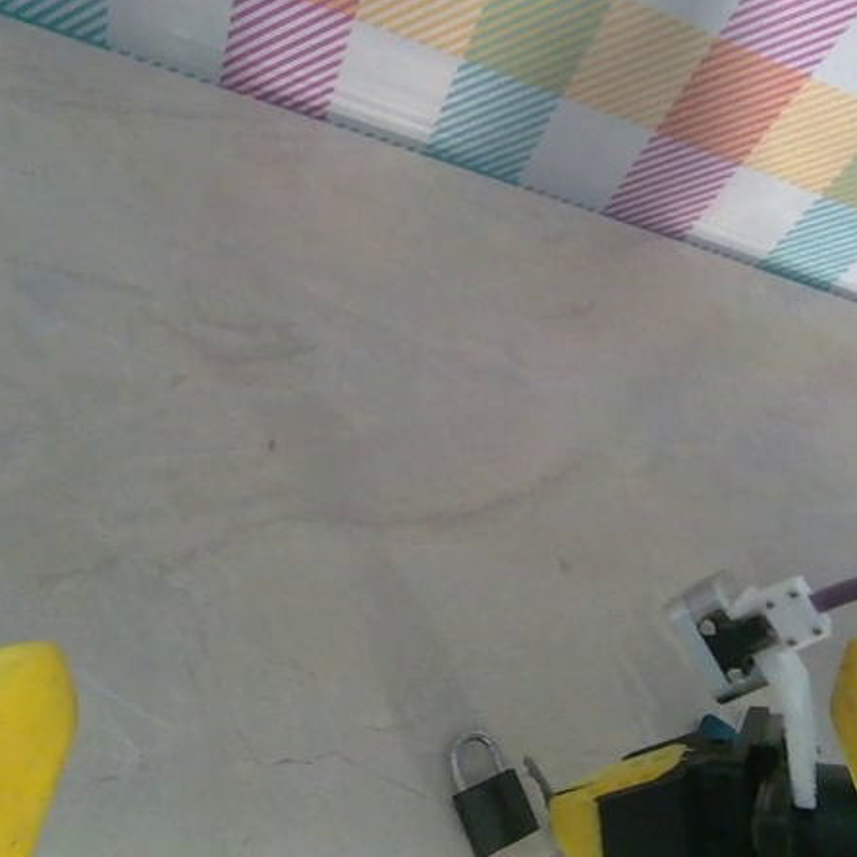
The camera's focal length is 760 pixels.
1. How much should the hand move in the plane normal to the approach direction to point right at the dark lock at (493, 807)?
2.1 cm right / 24.2 cm down.
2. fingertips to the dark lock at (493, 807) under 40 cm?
Yep.
